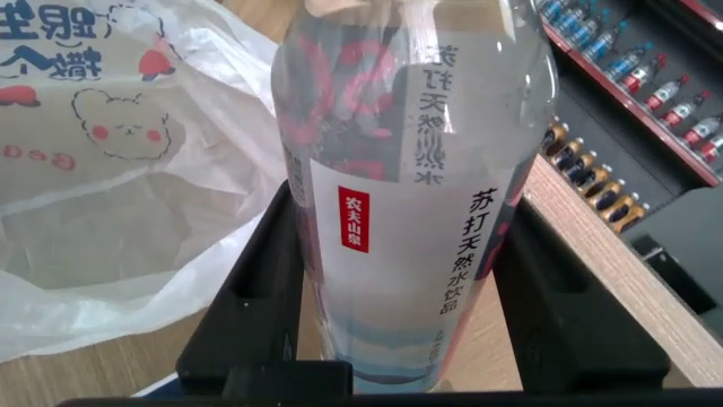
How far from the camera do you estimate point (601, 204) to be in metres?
1.468

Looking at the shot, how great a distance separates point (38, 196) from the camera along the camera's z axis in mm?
256

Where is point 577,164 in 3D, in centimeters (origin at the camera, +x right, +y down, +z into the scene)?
(92.0, -15.7, 152.0)

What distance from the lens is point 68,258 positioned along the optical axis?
0.241 m

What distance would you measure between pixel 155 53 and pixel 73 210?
12.9 cm

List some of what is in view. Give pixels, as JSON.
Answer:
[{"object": "labelled bottle", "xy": [419, 170]}]

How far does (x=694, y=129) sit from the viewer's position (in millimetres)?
1469

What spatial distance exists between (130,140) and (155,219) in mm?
83

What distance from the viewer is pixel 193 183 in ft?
1.150

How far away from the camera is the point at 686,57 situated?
1.635 m

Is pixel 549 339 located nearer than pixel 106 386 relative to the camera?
Yes

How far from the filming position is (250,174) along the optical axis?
0.362 m

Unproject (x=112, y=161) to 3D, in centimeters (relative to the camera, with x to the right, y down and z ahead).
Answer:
(-20.5, -3.4, 30.8)

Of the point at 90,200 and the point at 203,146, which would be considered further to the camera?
the point at 203,146

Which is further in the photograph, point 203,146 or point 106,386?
point 203,146

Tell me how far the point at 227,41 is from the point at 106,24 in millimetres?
75

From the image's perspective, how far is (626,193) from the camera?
1.567m

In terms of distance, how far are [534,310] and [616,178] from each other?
73.36 inches
